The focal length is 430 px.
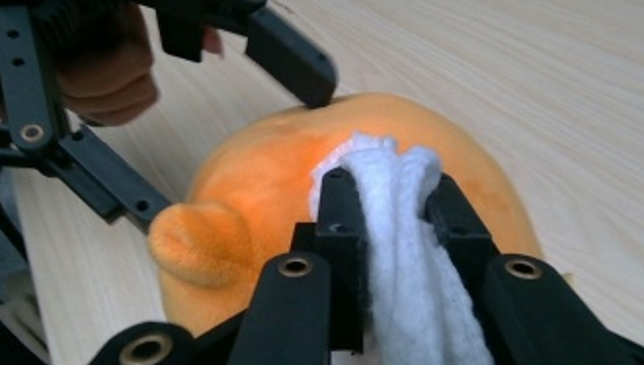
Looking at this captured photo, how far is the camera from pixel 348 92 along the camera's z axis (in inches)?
12.35

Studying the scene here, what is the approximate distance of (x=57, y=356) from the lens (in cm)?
20.4

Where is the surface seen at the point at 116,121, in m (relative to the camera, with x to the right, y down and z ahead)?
(-0.097, -0.029, 0.203)

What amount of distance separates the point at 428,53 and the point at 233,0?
219mm

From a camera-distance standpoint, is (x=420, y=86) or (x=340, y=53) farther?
(x=340, y=53)

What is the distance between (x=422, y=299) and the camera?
0.072 metres

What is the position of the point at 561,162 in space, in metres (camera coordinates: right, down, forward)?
(0.140, -0.011, 0.241)

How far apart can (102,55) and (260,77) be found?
177mm

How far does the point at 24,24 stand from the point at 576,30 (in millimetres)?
368

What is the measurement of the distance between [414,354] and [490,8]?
381 millimetres

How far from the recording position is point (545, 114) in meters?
0.270

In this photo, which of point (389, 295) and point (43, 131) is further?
point (43, 131)

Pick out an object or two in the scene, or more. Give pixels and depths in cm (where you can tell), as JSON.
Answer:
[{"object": "toy", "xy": [426, 127]}, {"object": "folded white wipe", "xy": [406, 256], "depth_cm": 7.9}]

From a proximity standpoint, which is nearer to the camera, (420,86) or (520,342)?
(520,342)

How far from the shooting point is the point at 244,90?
1.083 feet

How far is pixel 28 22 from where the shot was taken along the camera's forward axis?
12.9cm

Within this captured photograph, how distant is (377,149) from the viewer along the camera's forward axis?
4.22 inches

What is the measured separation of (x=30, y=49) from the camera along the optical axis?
12.6 centimetres
